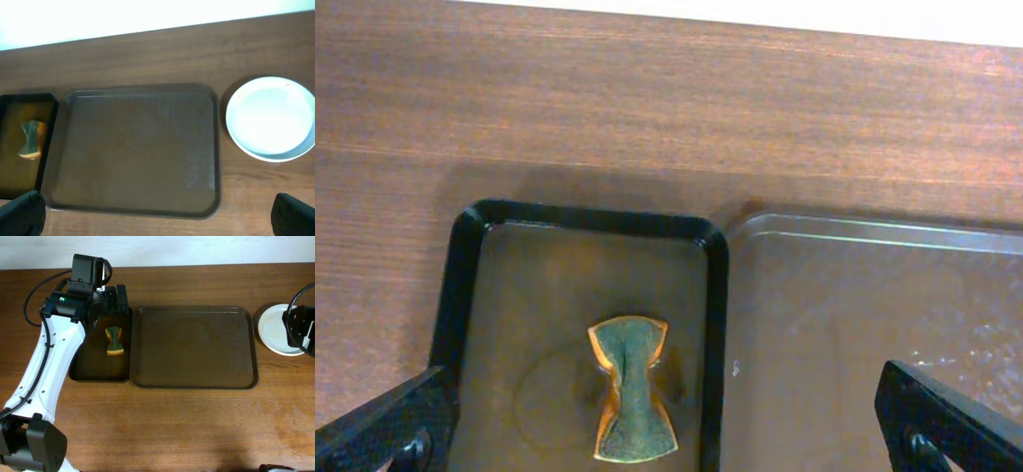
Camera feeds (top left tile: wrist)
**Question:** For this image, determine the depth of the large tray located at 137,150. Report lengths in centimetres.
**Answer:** 56.3

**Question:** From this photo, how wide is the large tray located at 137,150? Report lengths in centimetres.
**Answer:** 37.6

